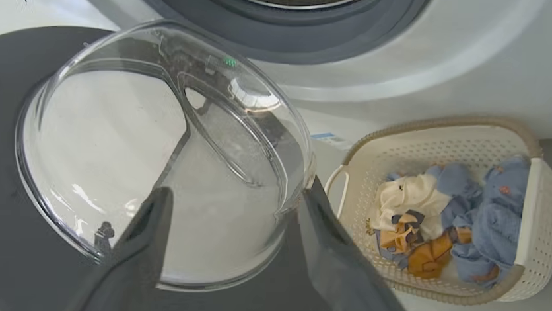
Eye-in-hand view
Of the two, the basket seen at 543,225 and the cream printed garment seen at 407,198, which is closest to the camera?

The basket.

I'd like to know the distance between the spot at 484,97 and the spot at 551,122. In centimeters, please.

Around 7.7 centimeters.

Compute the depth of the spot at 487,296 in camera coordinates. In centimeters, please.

Around 39.5 centimeters.

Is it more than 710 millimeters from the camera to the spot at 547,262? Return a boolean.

False

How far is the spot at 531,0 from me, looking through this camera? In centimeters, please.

Around 25.7 centimeters.

